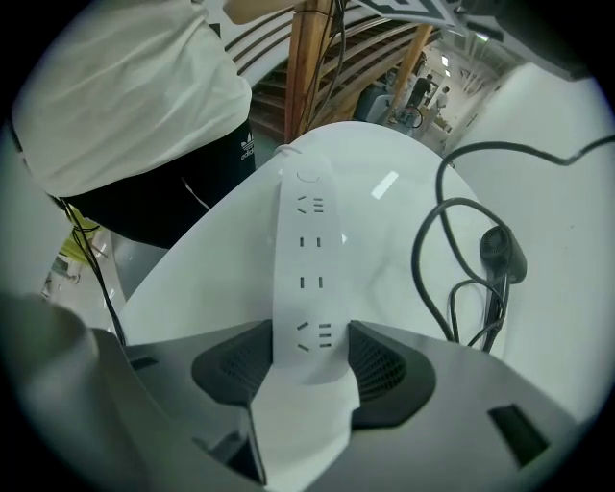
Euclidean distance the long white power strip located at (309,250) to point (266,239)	2 inches
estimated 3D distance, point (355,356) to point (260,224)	6 inches
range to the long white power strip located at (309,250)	4 inches
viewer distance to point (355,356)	4 inches
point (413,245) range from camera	6 inches
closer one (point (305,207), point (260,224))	point (305,207)
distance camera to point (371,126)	10 inches
